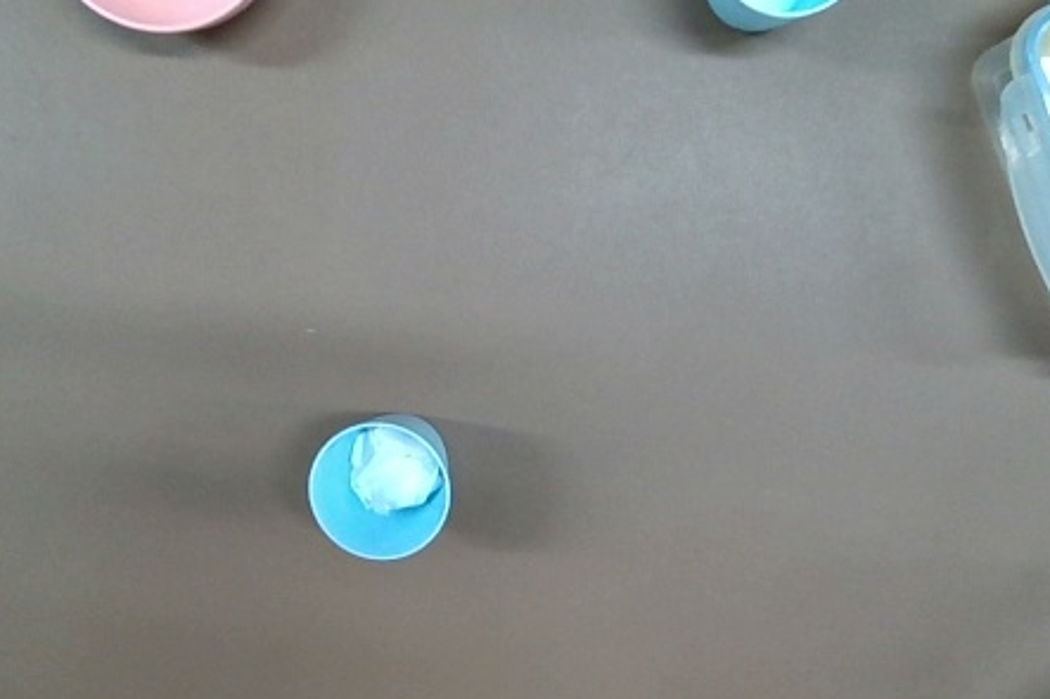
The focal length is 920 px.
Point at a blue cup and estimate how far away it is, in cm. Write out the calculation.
Pixel: (373, 536)
Edges: (308, 498), (450, 480)
Size in the image = √((450 − 308)² + (498 − 480)²) = 143 px
Real size ≈ 8.3 cm
Distance = focal length × real size / size in the image = 920 × 8.3 / 143 = 53.4 cm
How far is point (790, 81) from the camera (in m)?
0.508
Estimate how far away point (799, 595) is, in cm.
58.0
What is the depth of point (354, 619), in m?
0.600
